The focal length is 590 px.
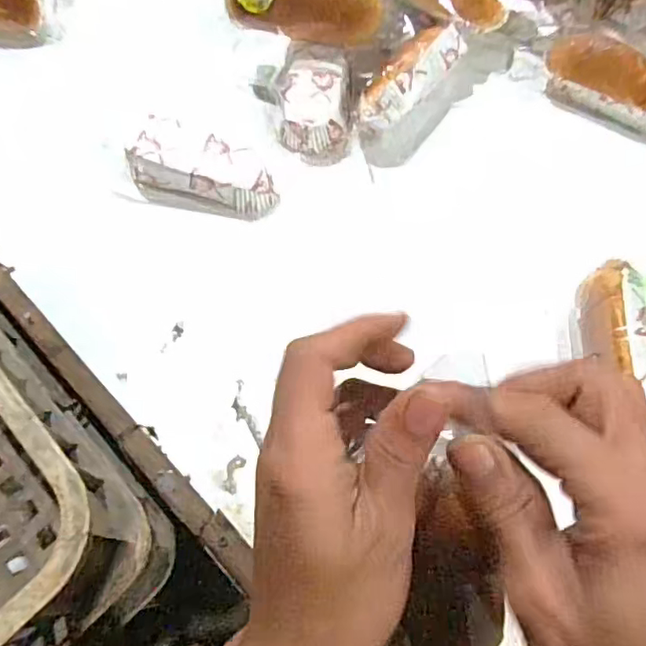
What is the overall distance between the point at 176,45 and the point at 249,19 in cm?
15.8

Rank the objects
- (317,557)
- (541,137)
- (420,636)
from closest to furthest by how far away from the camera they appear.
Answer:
(317,557) → (420,636) → (541,137)

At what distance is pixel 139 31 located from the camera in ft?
2.319

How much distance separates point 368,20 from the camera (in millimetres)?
580

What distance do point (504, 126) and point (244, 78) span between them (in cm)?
28.6

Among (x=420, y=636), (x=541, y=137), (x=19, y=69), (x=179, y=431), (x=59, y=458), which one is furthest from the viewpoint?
(x=19, y=69)

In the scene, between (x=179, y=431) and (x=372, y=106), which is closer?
(x=179, y=431)

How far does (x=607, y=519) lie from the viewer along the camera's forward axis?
0.176 metres

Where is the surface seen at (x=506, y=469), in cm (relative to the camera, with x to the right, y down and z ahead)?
(6.2, 4.9, 19.9)

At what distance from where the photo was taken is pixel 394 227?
0.566 m

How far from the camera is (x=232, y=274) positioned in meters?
0.535

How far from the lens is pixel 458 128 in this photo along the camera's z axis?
24.00 inches

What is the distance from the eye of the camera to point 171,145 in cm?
54.3

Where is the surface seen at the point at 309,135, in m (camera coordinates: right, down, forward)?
(-0.013, -0.181, 0.568)

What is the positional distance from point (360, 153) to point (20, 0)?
42.3 centimetres

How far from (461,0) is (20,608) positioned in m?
0.631

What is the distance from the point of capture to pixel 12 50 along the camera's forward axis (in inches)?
27.21

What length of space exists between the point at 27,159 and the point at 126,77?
15.1 cm

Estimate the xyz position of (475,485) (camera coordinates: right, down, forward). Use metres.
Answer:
(0.052, 0.056, 0.202)

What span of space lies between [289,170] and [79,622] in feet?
1.338

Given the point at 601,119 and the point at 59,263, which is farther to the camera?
the point at 601,119

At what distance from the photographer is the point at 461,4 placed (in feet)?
1.971
